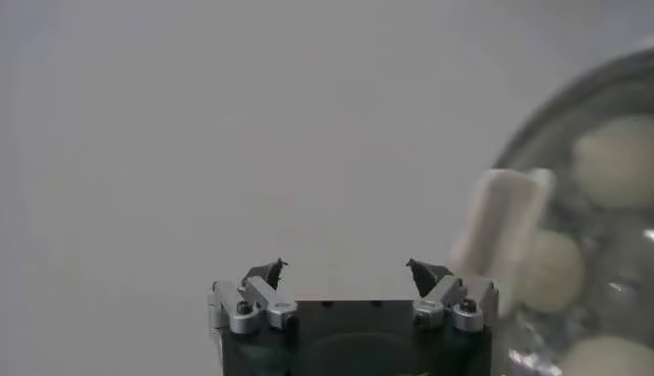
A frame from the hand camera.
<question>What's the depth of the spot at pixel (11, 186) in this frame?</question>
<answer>Approx. 48.7 centimeters.</answer>
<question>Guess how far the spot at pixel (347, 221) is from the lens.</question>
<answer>Approx. 53.8 centimeters.</answer>
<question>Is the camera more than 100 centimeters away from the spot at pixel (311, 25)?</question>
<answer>Nope.</answer>
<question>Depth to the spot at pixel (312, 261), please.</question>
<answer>Approx. 52.6 centimeters.</answer>
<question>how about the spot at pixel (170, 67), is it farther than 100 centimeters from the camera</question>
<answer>Nope.</answer>
